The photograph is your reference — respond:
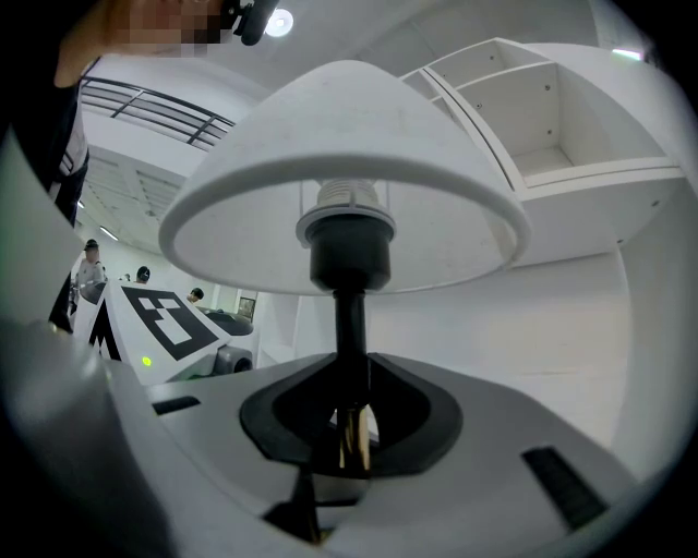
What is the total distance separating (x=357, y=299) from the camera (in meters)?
0.101

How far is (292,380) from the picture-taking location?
6.5 cm

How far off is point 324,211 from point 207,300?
6.375 m

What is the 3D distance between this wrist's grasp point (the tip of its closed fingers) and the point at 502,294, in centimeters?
37.8

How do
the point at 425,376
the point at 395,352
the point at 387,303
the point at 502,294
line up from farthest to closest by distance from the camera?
the point at 387,303
the point at 395,352
the point at 502,294
the point at 425,376

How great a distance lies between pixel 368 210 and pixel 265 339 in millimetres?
611

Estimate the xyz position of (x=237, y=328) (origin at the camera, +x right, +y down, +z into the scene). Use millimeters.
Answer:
(-751, 347, 906)

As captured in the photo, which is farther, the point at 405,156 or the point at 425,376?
the point at 425,376

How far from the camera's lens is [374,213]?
9.8cm

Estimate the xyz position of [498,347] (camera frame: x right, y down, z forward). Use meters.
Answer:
(0.309, 0.154, 0.265)

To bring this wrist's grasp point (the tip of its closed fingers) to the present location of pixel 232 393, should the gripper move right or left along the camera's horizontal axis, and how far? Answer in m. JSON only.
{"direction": "left", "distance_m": 0.041}

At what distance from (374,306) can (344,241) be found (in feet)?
1.494

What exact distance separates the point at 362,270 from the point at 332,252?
0.021 meters

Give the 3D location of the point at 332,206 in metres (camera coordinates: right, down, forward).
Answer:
(-0.013, -0.042, 0.096)

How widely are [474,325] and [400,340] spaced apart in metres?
0.198

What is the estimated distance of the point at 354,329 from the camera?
0.322ft

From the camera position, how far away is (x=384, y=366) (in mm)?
83

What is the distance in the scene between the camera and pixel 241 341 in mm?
909

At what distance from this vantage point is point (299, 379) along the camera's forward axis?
2.64 inches

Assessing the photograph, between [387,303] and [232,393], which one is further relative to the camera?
[387,303]

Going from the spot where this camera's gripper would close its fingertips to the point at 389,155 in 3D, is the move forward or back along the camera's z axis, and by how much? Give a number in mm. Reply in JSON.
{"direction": "back", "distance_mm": 63}

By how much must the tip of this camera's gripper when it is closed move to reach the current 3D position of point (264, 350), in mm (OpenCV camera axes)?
(-289, 198, 373)

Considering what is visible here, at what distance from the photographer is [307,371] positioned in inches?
3.03

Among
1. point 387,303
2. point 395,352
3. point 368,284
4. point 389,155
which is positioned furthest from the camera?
point 387,303

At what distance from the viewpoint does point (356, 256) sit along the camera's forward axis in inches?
3.73

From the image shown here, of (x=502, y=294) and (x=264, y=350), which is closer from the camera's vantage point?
(x=502, y=294)

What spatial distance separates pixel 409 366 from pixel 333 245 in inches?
3.22
